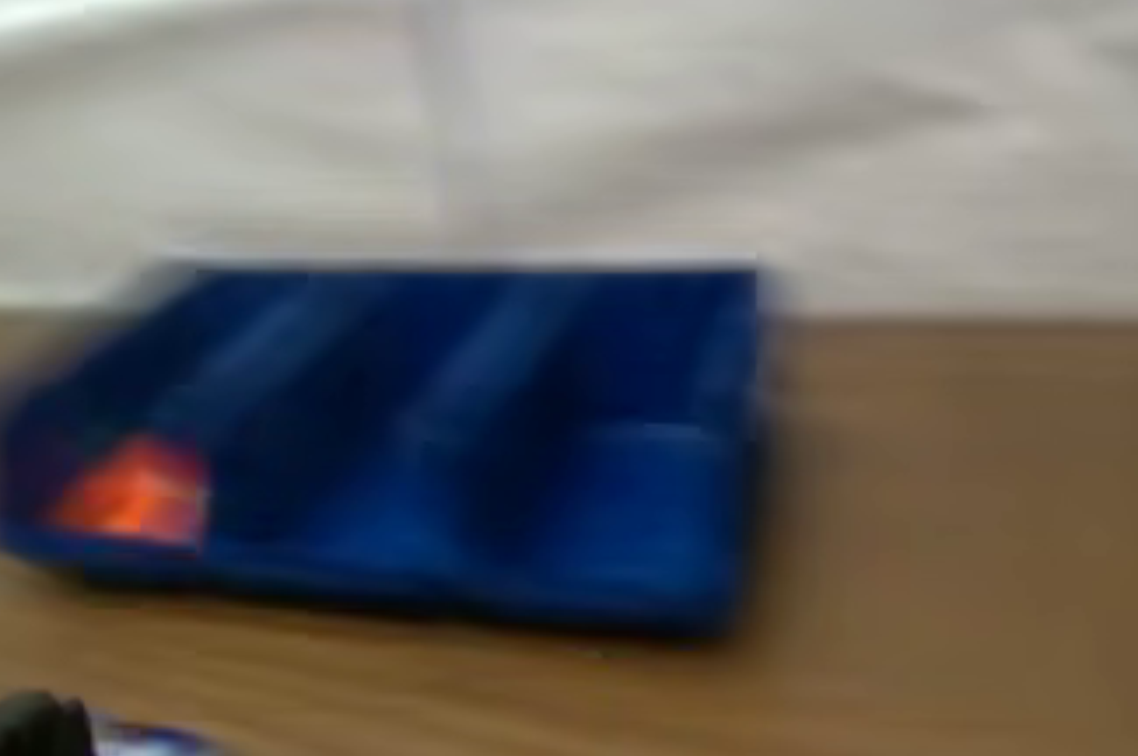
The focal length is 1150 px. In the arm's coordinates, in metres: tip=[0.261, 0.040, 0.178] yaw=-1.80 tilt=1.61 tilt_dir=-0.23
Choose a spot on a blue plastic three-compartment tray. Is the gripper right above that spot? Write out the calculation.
Blue plastic three-compartment tray: at (470, 432)
Going straight down, the gripper lands: below the picture
Offset right in the picture ≈ -0.076 m
Offset up in the picture ≈ 0.267 m
Picture right, in the arm's axes = (cos(yaw), sin(yaw)) = (cos(-1.80), sin(-1.80)) = (-0.227, -0.974)
Picture up, in the arm's axes = (-sin(yaw), cos(yaw)) = (0.974, -0.227)
Move = offset right × picture right + offset up × picture up = -0.076 × (-0.227, -0.974) + 0.267 × (0.974, -0.227) = (0.277, 0.013) m
Goal = tip + move = (0.261, 0.040) + (0.277, 0.013) = (0.538, 0.053) m
Distance to move = √(0.277² + 0.013²) = 0.277 m
Lined up (within 0.02 m)? 0.277 ≥ 0.02, so no
